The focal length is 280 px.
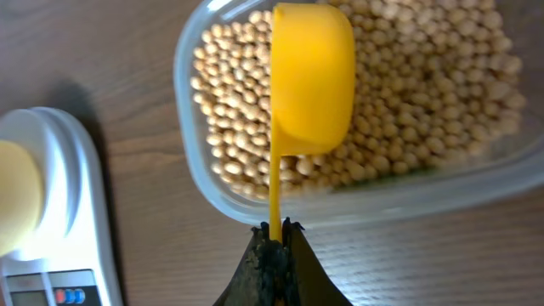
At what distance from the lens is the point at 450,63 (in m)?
0.126

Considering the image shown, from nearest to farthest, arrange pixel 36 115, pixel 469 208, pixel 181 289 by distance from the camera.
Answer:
pixel 469 208 → pixel 181 289 → pixel 36 115

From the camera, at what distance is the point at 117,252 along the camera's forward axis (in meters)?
0.254

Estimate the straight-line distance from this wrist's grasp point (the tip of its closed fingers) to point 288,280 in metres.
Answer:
0.030

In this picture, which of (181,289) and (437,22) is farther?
(181,289)

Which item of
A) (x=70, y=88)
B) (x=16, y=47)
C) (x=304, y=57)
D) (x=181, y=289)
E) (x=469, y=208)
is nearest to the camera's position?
(x=304, y=57)

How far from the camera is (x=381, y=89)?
5.51 inches

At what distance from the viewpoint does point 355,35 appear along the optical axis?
13.6 centimetres

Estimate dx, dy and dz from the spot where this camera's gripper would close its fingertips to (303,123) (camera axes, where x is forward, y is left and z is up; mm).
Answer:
(9, -13, 45)

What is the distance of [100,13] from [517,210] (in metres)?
0.368

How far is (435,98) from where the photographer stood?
130 millimetres

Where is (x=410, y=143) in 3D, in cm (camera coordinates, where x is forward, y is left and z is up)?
(12.8, -6.6, 0.4)

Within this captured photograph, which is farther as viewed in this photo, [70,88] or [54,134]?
[70,88]

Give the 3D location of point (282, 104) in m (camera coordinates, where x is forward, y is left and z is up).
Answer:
(0.102, -0.005, 0.017)

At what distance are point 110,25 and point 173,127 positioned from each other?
5.15 inches

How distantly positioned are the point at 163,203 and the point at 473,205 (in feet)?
0.726

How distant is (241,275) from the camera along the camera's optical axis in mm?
68

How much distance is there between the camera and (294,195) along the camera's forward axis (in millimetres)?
127

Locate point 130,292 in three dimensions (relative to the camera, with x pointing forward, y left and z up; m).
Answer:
(0.247, 0.126, -0.128)

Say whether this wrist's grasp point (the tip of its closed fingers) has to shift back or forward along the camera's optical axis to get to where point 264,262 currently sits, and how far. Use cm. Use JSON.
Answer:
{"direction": "back", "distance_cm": 2.0}

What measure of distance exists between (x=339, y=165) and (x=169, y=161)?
0.517ft

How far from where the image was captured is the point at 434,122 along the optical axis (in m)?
0.127

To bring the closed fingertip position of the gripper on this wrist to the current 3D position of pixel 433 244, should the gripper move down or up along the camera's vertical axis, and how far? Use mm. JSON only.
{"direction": "down", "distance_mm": 19}

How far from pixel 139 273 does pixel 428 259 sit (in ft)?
0.753

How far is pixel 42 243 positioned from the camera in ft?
0.789

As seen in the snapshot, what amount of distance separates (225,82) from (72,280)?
240 mm

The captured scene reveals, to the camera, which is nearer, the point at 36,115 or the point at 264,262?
the point at 264,262
